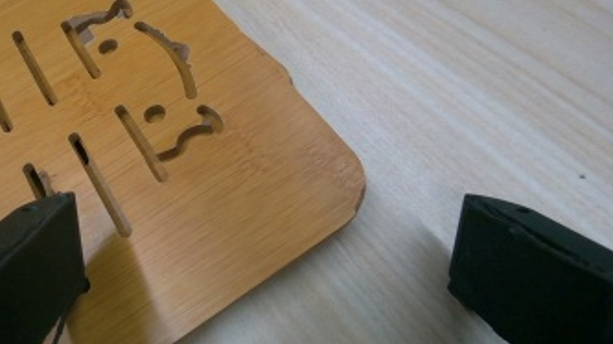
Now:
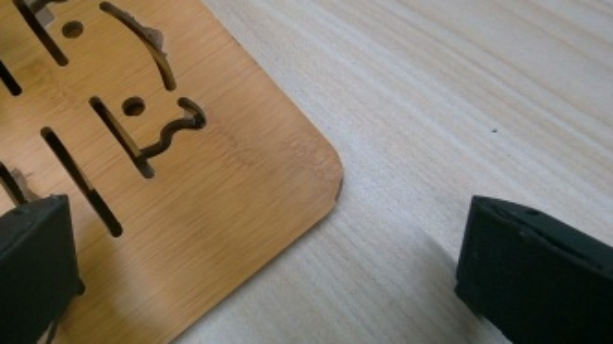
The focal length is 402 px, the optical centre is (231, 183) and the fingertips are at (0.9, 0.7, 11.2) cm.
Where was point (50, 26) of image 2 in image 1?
[89, 45]
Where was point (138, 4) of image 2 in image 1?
[169, 22]
